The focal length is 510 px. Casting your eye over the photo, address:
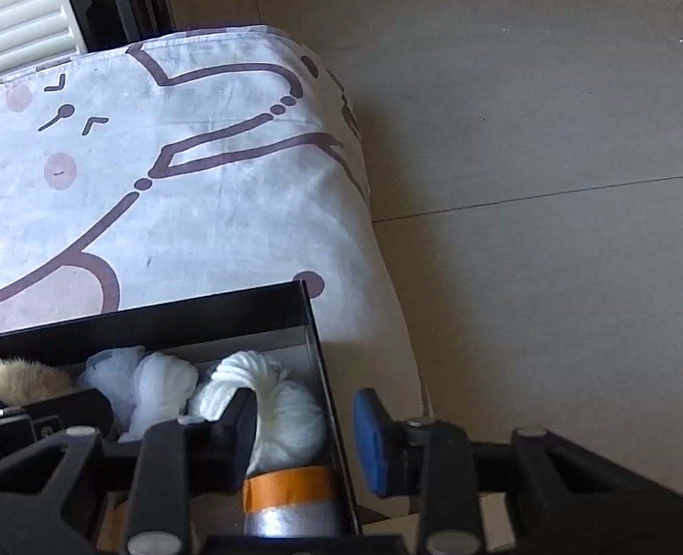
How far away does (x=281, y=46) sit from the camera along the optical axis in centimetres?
43.2

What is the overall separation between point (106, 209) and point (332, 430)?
0.761 ft

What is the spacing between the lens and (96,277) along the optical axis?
0.302m

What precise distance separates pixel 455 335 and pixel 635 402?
0.201 metres

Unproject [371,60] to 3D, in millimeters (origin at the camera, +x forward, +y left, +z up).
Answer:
(698, -47, 318)

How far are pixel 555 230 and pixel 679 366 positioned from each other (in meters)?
0.209

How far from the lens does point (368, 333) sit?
0.981 feet

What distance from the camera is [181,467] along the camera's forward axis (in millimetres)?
74

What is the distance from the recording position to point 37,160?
0.360 meters

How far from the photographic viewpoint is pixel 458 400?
0.442m

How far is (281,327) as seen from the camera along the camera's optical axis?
260 millimetres

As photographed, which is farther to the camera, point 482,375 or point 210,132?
point 482,375

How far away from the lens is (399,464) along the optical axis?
98 millimetres

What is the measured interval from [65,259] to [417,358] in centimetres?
31.3

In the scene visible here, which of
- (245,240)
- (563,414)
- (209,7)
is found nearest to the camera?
(245,240)

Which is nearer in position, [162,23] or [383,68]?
[162,23]

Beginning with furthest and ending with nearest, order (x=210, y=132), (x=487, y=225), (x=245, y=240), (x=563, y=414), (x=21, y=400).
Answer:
1. (x=487, y=225)
2. (x=563, y=414)
3. (x=210, y=132)
4. (x=245, y=240)
5. (x=21, y=400)

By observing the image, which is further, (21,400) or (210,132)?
(210,132)

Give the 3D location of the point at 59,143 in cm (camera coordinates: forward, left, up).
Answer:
(37.0, 23.5, 11.3)

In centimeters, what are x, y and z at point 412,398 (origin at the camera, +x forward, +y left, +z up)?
(29.0, -4.2, -7.0)

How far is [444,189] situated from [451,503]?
0.528m

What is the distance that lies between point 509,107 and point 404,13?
0.913 ft

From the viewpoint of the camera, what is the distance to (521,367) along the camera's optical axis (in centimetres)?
45.7
